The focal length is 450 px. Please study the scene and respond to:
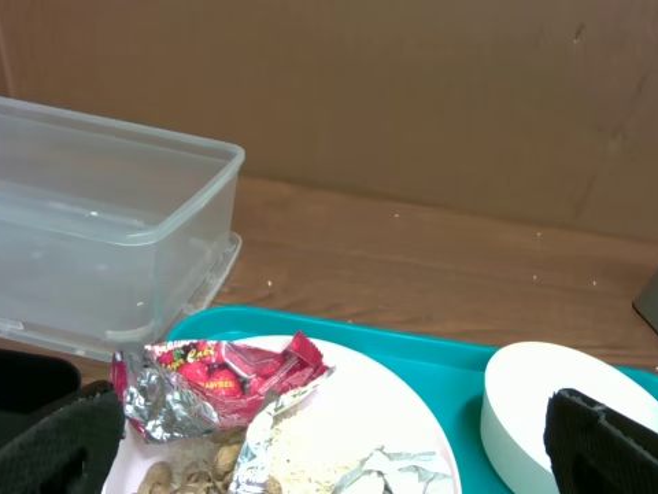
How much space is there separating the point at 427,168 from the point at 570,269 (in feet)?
0.714

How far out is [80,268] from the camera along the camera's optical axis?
0.887 ft

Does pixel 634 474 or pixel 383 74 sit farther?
pixel 383 74

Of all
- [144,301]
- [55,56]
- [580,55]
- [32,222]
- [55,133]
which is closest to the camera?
[32,222]

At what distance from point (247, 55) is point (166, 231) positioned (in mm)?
356

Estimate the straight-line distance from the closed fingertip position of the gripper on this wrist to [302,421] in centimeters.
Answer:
19.4

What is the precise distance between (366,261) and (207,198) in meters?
0.204

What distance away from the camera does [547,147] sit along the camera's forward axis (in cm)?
57.2

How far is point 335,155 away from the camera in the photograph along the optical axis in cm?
59.6

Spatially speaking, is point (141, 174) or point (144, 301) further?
point (141, 174)

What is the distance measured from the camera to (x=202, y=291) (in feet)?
1.205

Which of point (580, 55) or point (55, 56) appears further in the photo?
point (55, 56)

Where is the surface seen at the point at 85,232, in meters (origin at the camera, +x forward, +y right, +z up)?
(0.253, -0.138, 0.008)

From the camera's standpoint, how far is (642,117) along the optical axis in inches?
21.53

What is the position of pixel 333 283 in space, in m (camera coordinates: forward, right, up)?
(0.425, 0.005, -0.035)

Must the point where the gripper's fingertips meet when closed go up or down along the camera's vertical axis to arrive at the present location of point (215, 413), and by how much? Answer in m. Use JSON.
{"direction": "down", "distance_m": 0.053}

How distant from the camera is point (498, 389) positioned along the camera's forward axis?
26.9 centimetres

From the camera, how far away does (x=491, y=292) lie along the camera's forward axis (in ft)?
1.488

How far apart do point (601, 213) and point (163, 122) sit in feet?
2.004

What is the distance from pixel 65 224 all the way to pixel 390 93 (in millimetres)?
413

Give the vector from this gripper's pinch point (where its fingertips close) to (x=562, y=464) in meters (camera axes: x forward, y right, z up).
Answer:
(-0.008, 0.046, -0.010)

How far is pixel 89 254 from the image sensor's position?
0.261m

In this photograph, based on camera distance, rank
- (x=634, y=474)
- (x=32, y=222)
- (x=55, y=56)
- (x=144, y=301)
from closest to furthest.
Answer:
(x=634, y=474) → (x=32, y=222) → (x=144, y=301) → (x=55, y=56)

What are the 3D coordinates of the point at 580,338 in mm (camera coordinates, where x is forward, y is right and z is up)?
(409, 235, -85)

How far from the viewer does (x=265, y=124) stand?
0.581m

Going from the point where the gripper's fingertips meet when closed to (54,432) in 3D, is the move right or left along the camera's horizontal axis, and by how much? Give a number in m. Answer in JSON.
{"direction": "left", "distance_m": 0.046}

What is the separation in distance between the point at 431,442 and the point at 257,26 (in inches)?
18.91
